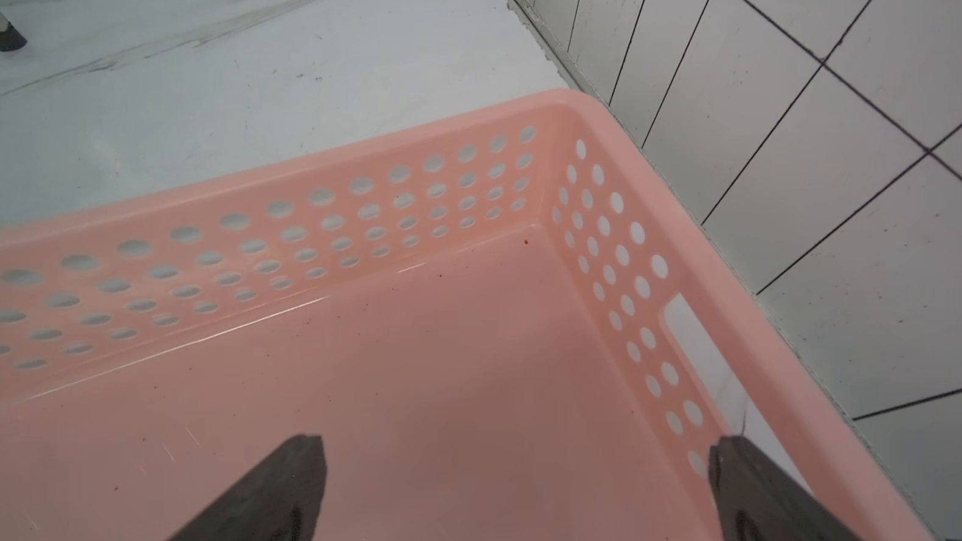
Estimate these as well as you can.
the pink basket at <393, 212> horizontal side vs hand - Left
